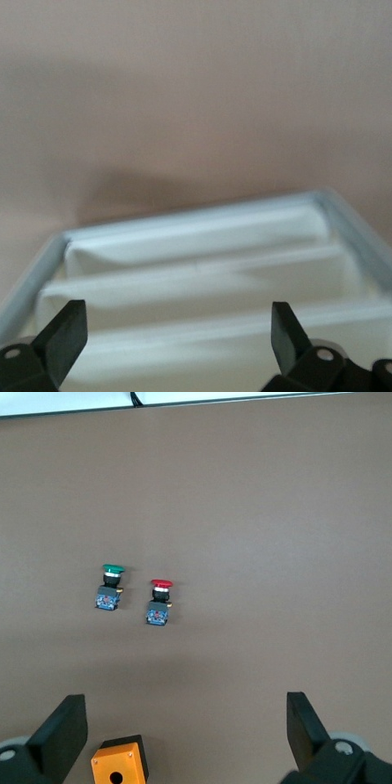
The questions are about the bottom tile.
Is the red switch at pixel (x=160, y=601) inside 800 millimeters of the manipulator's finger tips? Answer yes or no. Yes
